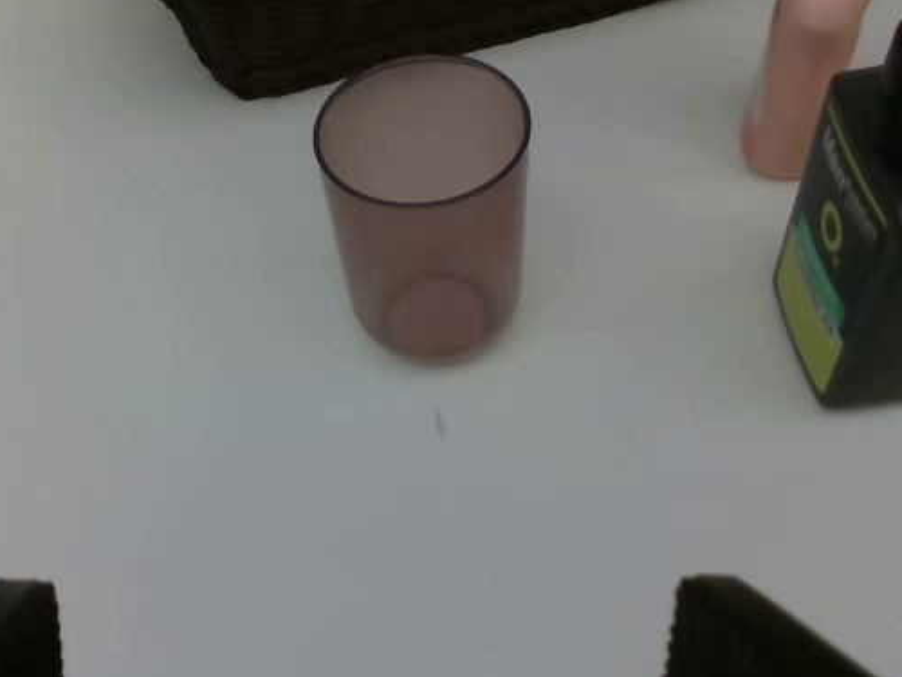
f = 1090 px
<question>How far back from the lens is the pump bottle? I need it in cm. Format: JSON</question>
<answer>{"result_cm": 32.4}</answer>
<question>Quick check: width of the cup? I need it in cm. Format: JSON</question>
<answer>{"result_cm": 6.1}</answer>
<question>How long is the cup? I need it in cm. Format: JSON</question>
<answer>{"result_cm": 10.5}</answer>
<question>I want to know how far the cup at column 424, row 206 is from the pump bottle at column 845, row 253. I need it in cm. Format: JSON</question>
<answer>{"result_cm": 12.5}</answer>
